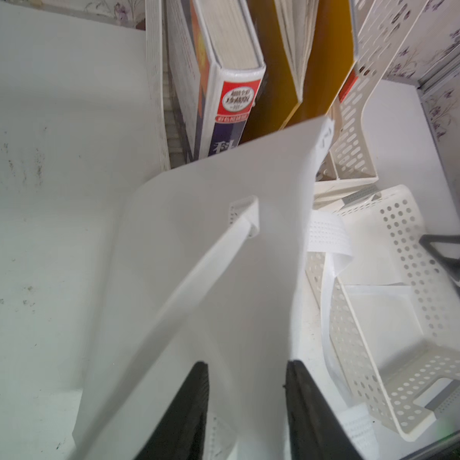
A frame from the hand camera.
Along the gripper's pointing direction, how far is the fingertip plane from the flat pale glossy sheet at (376, 319)?
27.0 centimetres
How far laterally do the gripper fingers have to travel to be aligned with the flat pale glossy sheet at (376, 319)?
right by 22.1 centimetres
